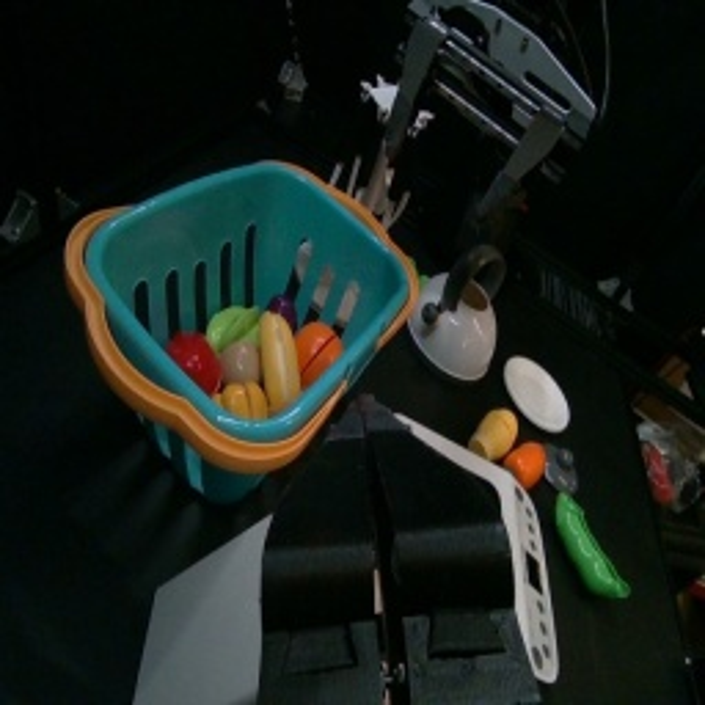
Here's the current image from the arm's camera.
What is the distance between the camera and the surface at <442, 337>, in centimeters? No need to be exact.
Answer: 50cm.
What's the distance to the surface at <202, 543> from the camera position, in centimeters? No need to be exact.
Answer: Roughly 32cm.
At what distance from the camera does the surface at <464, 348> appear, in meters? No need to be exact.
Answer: 0.50m from the camera.
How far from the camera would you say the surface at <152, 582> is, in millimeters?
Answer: I'd say 299mm.
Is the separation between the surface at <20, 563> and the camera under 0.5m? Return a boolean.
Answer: True
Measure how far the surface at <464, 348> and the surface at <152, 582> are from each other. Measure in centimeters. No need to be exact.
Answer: 35cm or so.
